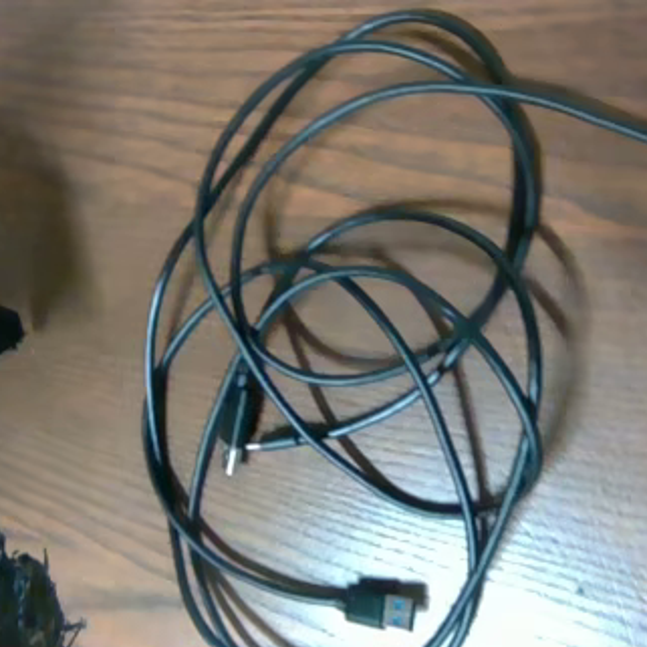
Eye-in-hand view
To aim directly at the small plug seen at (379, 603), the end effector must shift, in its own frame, down.
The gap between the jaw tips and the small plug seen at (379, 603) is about 0.176 meters.
